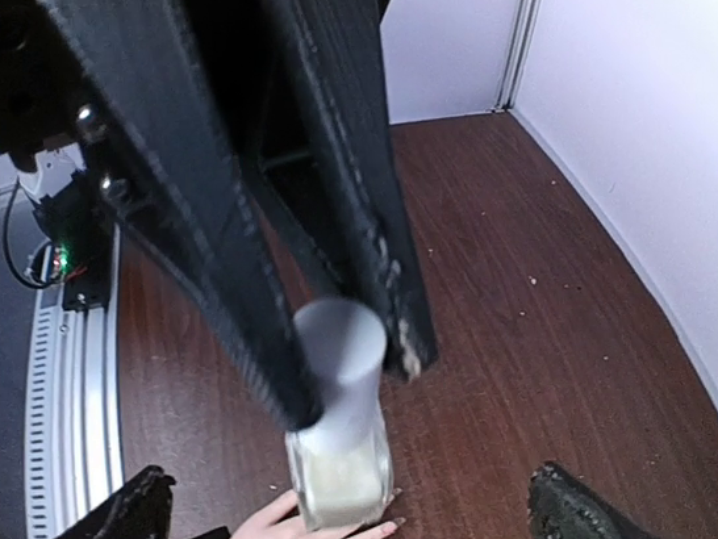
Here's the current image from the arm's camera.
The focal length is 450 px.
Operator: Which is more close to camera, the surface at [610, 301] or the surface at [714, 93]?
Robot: surface at [714, 93]
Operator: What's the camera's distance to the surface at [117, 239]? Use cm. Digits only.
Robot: 57
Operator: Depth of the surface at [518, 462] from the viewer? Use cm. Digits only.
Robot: 42
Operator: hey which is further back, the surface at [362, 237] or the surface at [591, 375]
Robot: surface at [591, 375]
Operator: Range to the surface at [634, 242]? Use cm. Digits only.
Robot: 60
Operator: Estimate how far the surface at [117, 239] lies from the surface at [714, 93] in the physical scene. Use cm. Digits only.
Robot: 82
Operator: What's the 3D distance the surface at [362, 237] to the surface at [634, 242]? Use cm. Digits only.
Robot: 69
